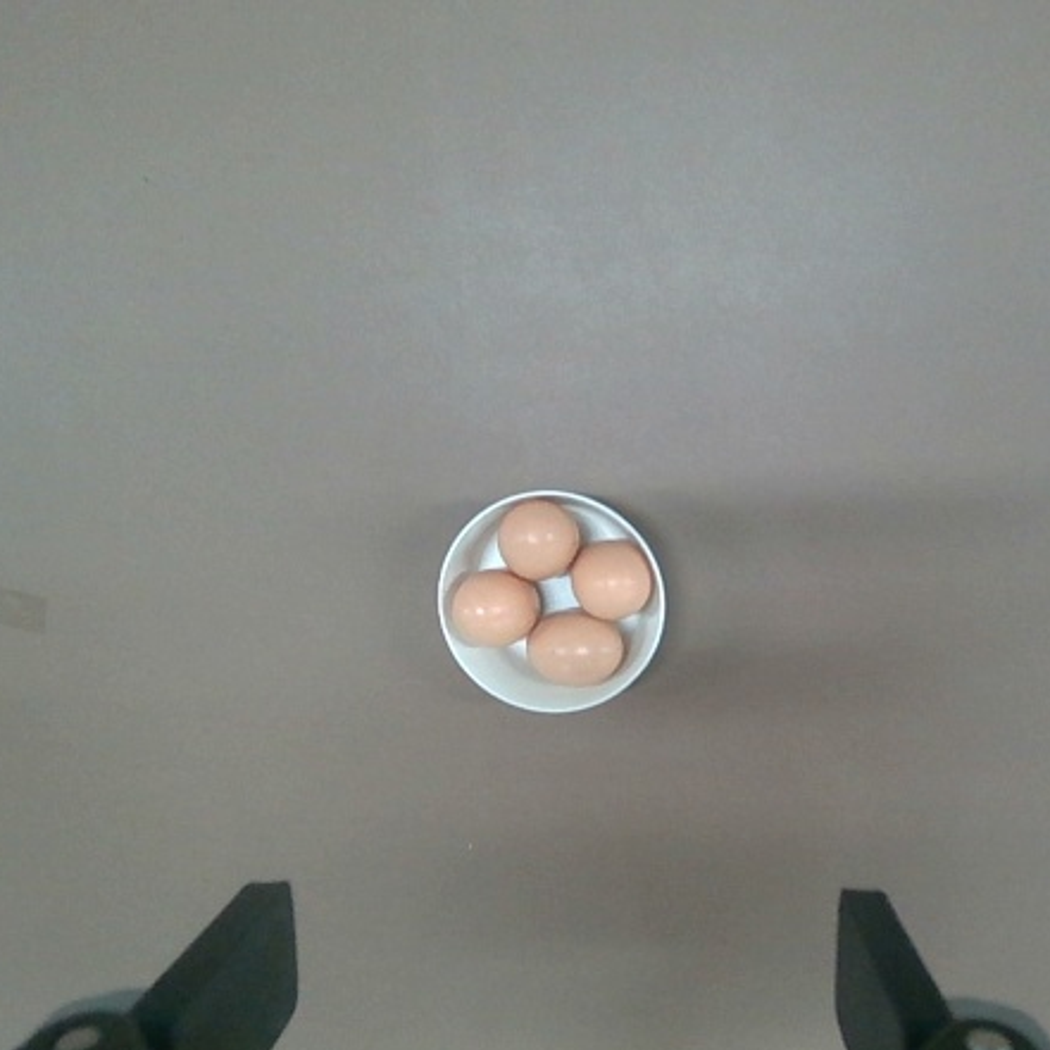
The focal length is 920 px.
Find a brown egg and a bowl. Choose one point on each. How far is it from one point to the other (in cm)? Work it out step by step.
Brown egg: at (575, 648), depth ≈ 48.3 cm
Bowl: at (501, 667), depth ≈ 50.3 cm
Difference across the image ≈ 4.3 cm
Depth difference = 50.3 - 48.3 = 2.0 cm
Distance = √(difference across the image² + depth difference²) = √(4.3² + 2.0²) = 4.7 cm
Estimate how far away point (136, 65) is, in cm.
47.5
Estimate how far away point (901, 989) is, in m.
0.117
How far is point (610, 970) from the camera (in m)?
0.579
